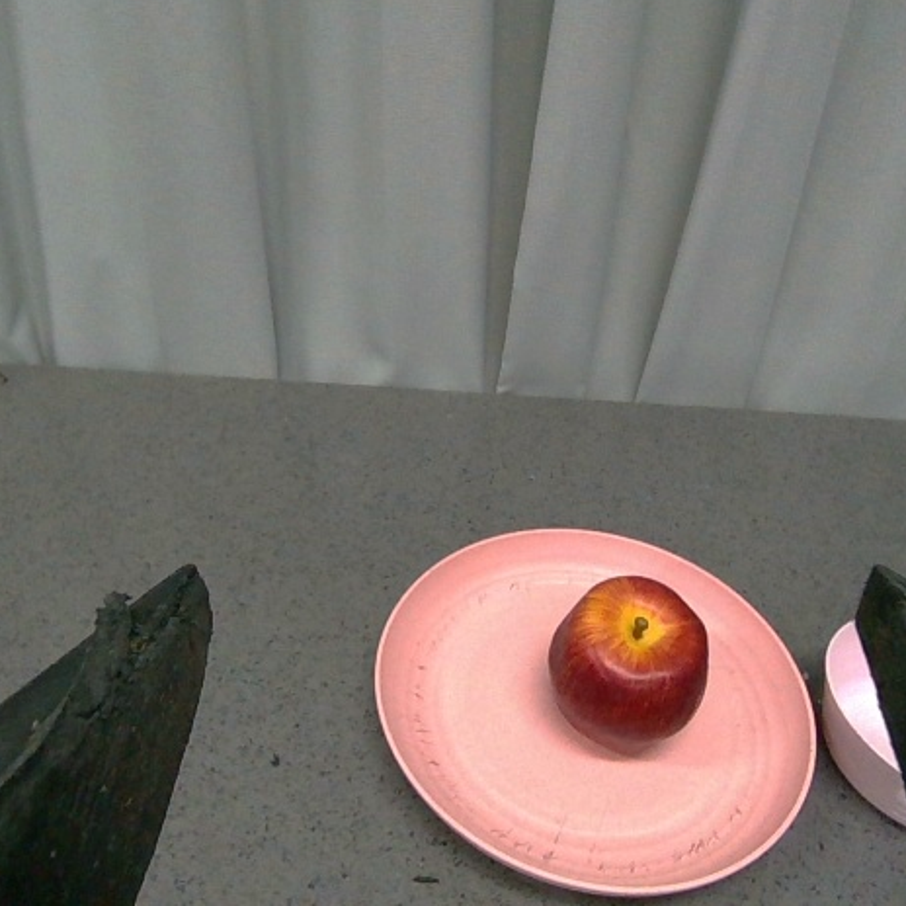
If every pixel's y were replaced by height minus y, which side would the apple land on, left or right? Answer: right
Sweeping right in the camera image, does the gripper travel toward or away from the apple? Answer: toward
